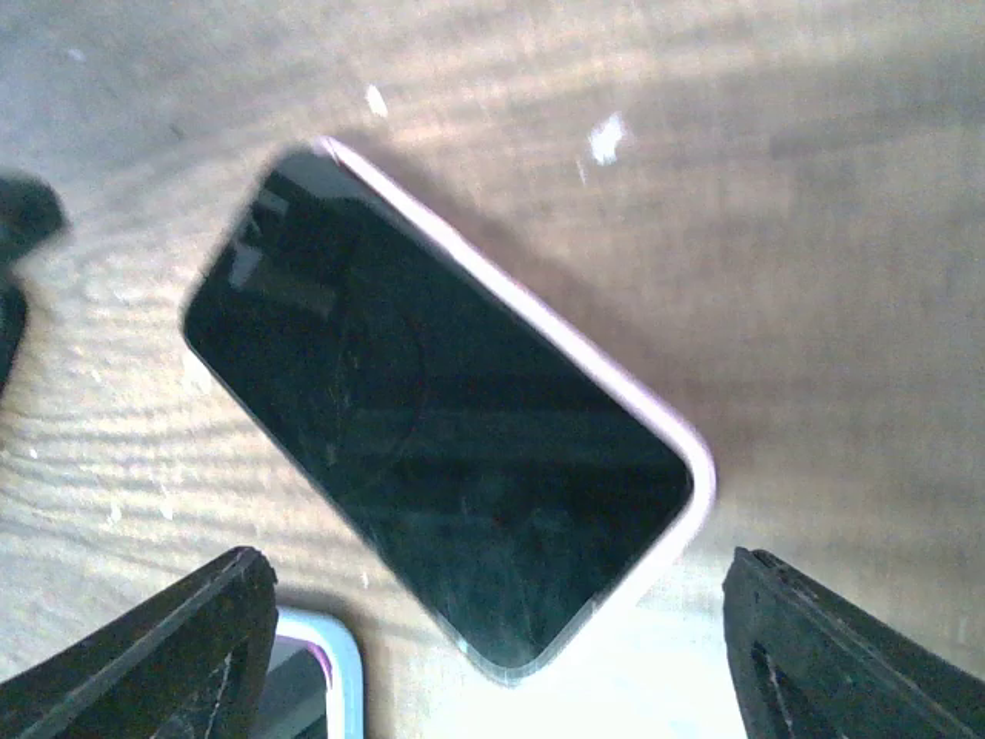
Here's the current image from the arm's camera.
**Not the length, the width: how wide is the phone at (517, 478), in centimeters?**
7.8 centimeters.

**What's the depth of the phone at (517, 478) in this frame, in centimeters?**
14.1 centimeters.

